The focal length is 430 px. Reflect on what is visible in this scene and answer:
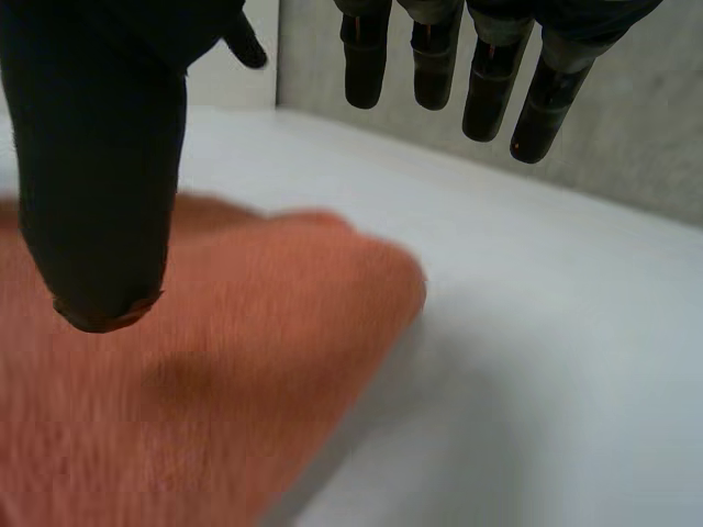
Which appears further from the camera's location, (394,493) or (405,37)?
(405,37)

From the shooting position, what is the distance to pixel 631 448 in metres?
0.193

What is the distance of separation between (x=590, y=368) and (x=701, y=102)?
1.411 ft

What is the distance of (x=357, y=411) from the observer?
0.195 meters

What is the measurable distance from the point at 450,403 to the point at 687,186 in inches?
19.56

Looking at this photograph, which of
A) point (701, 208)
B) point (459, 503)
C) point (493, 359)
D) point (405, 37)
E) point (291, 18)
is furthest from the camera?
point (291, 18)

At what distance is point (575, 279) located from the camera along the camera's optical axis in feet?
1.113

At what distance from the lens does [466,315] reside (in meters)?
0.275

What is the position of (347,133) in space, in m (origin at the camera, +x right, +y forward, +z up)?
(0.000, 0.754, 0.220)

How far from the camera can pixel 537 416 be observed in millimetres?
203

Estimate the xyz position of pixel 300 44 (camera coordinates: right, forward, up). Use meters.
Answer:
(-0.094, 0.853, 0.427)

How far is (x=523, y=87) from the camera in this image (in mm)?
602

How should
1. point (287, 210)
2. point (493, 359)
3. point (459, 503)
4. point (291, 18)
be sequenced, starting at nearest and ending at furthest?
point (459, 503), point (493, 359), point (287, 210), point (291, 18)

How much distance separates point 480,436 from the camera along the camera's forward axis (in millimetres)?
189

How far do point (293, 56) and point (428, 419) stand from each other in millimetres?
848

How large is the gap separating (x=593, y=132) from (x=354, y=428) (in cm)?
54.9

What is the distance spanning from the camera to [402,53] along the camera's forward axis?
710mm

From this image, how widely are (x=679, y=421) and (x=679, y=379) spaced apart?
39 mm

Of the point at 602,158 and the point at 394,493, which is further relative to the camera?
the point at 602,158

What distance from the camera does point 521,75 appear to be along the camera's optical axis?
1.971ft

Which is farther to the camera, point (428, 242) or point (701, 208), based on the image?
point (701, 208)

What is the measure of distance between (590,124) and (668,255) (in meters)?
0.225

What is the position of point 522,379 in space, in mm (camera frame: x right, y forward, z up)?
(92, 226, -63)
